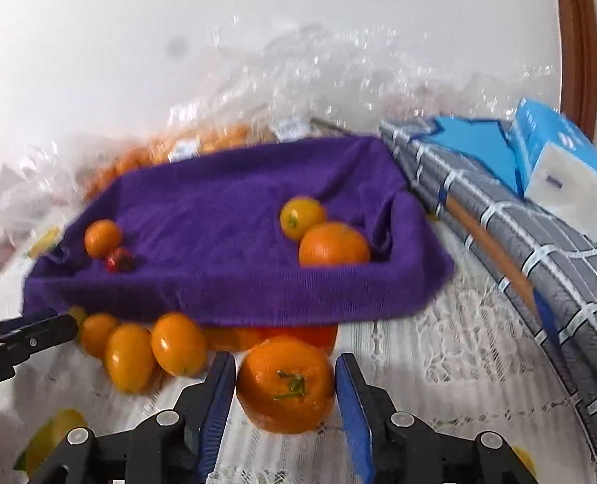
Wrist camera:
what depth is pixel x=303, y=151 at
(Unit: cm) Return JSON. -> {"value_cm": 31.5}
Assess if pixel x=50, y=345 is at a larger distance from the camera than pixel x=133, y=74. Return JSON. -> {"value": false}
closer to camera: pixel x=520, y=430 or pixel x=366, y=243? Return JSON. -> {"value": "pixel x=520, y=430"}
I need to know which of pixel x=522, y=384 and pixel x=488, y=117 is farther from the camera. Return JSON. -> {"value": "pixel x=488, y=117"}
Quick check: how far is pixel x=303, y=151 from pixel x=520, y=430, in cm? Return JSON. -> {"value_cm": 30.2}
